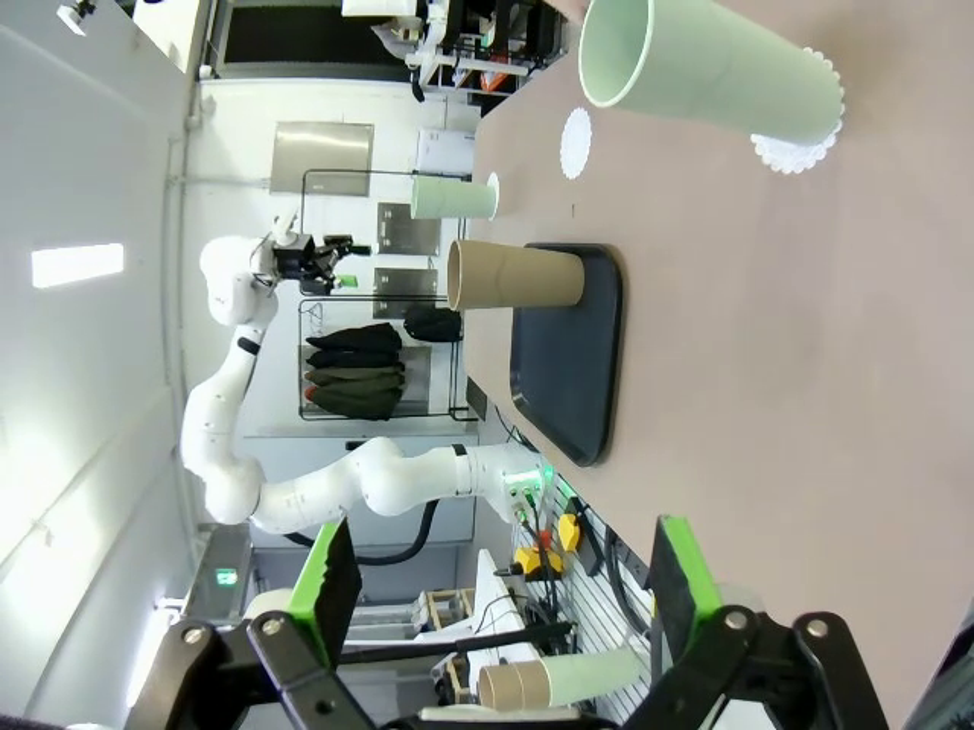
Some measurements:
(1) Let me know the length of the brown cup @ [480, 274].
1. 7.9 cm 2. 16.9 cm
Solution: 2
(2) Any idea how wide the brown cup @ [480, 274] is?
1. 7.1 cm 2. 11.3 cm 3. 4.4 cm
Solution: 1
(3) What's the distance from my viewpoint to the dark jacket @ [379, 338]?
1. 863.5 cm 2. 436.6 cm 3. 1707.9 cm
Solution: 2
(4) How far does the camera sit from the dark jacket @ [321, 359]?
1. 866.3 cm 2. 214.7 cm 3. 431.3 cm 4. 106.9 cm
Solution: 3
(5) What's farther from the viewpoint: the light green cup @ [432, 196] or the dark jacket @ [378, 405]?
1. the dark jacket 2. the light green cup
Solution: 1
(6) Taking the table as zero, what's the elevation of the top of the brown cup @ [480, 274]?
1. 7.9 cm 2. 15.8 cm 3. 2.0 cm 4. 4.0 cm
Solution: 2
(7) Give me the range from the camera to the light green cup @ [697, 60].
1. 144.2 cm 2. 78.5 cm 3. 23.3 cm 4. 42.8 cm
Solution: 3
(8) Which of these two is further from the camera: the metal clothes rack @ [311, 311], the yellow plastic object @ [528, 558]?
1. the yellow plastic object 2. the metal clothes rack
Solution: 2
